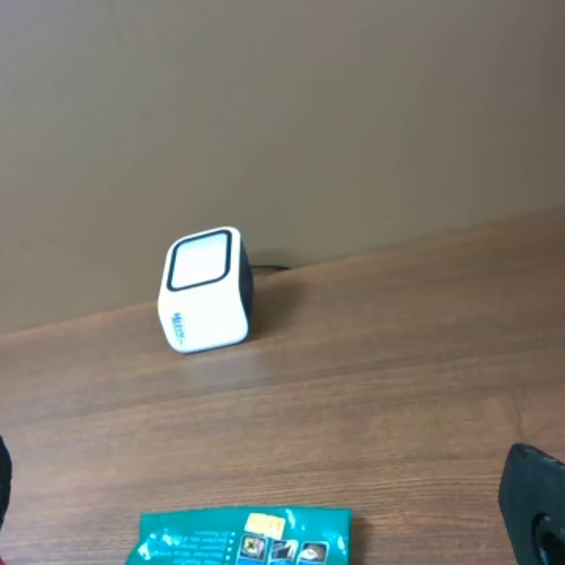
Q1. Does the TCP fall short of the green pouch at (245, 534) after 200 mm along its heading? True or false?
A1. false

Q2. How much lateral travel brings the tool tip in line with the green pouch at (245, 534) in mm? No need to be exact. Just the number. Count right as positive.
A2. -6

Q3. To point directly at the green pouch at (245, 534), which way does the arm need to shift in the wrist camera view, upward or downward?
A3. down

